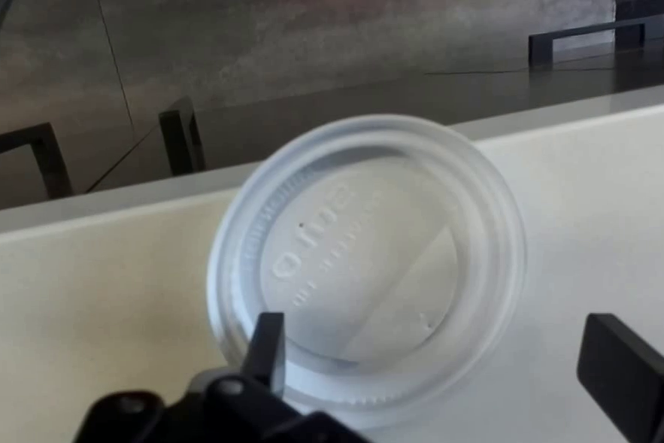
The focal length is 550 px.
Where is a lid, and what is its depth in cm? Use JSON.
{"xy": [369, 243], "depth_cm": 16.5}
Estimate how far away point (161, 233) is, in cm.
15.2
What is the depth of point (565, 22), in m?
1.04
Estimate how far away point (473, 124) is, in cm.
18.3
